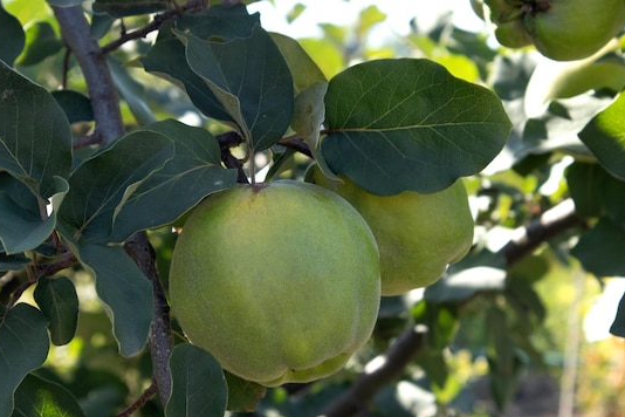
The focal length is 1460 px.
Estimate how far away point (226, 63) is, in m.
0.637
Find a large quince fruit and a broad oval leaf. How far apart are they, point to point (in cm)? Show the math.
Large quince fruit: pixel (275, 281), depth ≈ 58.8 cm
Broad oval leaf: pixel (410, 127), depth ≈ 66.0 cm
Gap in the image plane ≈ 8.9 cm
Depth gap = 66.0 - 58.8 = 7.2 cm
Total distance = √(gap in the image plane² + depth gap²) = √(8.9² + 7.2²) = 11.4 cm
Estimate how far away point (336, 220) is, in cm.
60.6
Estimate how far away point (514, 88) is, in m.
0.965
